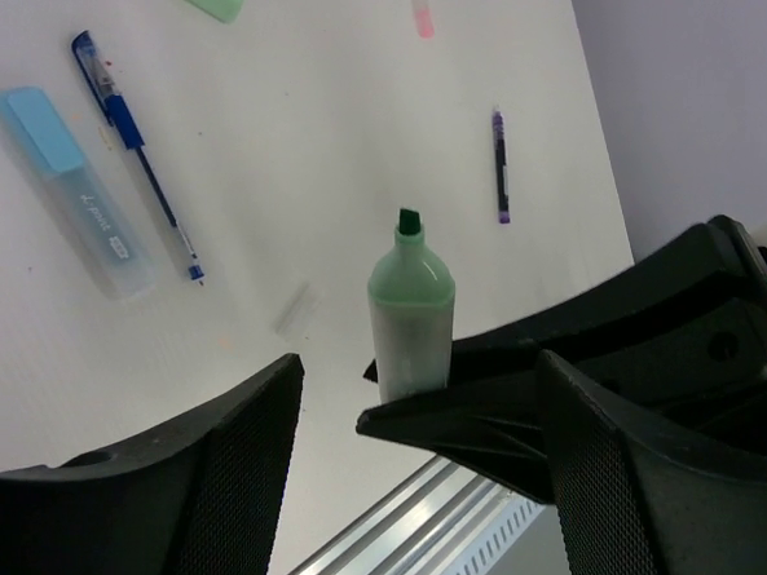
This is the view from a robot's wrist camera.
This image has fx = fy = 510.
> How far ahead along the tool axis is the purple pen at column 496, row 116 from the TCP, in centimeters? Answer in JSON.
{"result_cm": 39.7}
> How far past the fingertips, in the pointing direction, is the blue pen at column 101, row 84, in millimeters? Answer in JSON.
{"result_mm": 195}
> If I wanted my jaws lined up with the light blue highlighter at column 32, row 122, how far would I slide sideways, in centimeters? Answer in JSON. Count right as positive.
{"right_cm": -19.7}
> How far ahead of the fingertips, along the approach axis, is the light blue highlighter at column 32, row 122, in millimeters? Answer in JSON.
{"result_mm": 153}
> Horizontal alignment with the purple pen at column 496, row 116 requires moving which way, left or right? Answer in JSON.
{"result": "right"}
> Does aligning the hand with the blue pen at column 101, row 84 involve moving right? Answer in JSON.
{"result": false}
